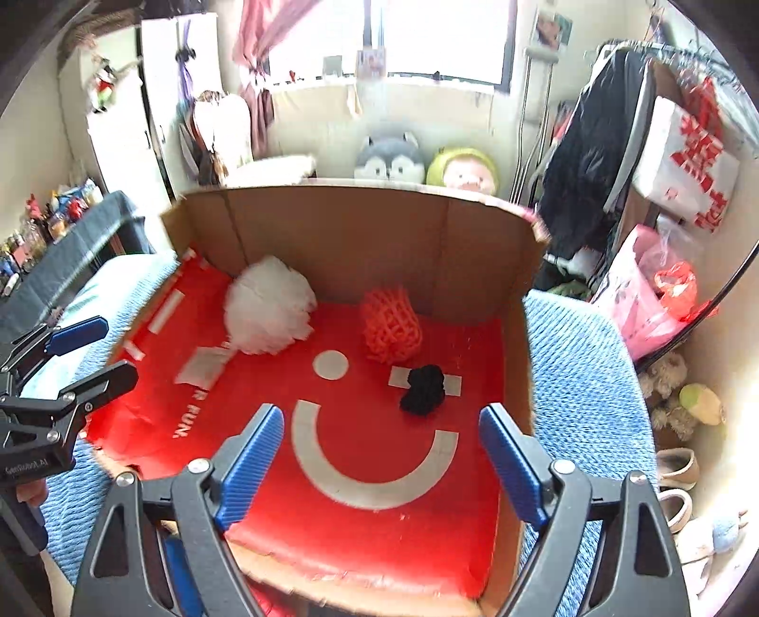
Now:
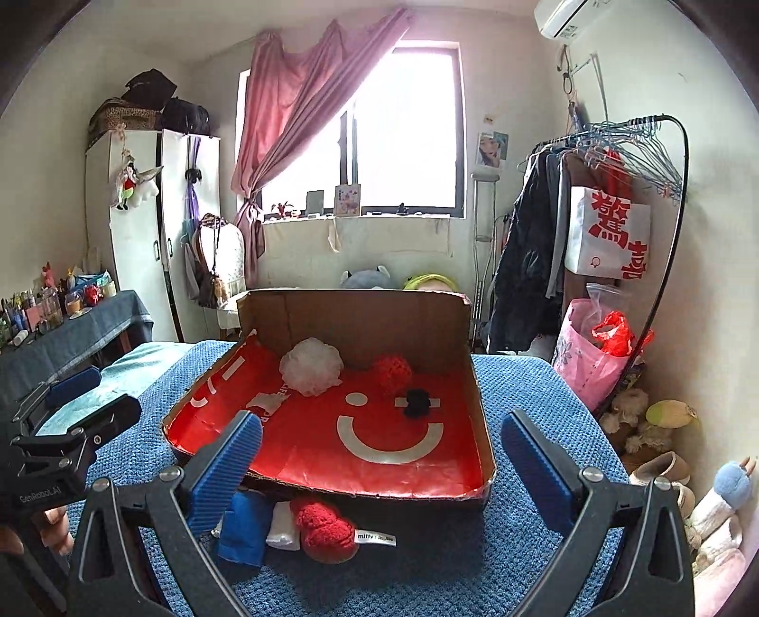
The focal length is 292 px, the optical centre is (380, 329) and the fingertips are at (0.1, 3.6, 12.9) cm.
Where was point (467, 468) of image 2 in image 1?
[480, 533]
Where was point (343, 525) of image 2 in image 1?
out of view
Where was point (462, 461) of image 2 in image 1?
[477, 515]
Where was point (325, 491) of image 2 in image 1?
[251, 578]
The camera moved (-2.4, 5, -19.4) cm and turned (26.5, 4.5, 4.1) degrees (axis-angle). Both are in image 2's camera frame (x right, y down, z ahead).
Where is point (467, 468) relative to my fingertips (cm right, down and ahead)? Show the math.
In image 1: (480, 533)
Lens distortion: too large to triangulate
Depth by eye ≈ 28.2 cm
Right of the camera ≈ 9.5 cm
Down from the camera ≈ 15.1 cm
Offset = (right, down, depth) - fingertips = (9.5, 15.1, 28.2) - (0.1, 3.6, 12.9) = (9.4, 11.5, 15.3) cm
Would closing now pinch that exact spot? no
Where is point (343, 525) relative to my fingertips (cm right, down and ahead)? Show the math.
In image 1: out of view, so can't triangulate
Depth by eye ≈ 20.1 cm
Right of the camera ≈ -3.1 cm
Down from the camera ≈ 16.2 cm
Offset = (right, down, depth) - fingertips = (-3.1, 16.2, 20.1) - (0.1, 3.6, 12.9) = (-3.2, 12.6, 7.2) cm
Would closing now pinch that exact spot? no
